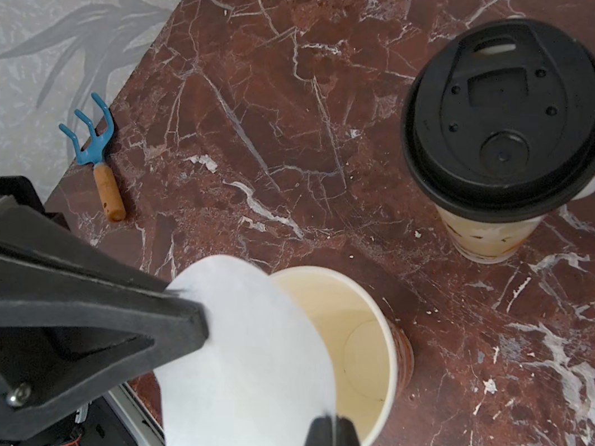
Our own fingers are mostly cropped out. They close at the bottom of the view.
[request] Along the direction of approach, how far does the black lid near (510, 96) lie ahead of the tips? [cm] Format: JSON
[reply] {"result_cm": 10.8}
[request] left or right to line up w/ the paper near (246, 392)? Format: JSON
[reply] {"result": "left"}
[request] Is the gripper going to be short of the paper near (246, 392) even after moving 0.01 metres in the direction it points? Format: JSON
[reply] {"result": true}
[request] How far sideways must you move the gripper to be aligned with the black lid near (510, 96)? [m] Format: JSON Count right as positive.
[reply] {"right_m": 0.078}
